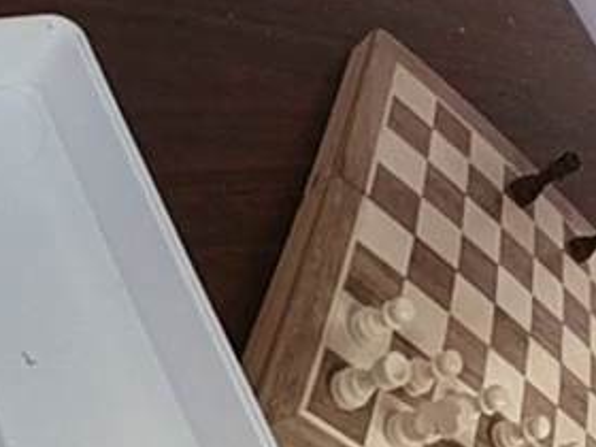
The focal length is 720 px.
<question>Is the spot at (288, 56) at less than 230 mm from the camera?
A) No B) Yes</question>
<answer>A</answer>
<question>camera to the spot at (5, 194) distance pls
A) 252 mm B) 123 mm</question>
<answer>A</answer>
<question>How far does the spot at (288, 56) sit from the spot at (5, 194)?
A) 19 mm B) 42 mm C) 202 mm D) 92 mm</question>
<answer>C</answer>
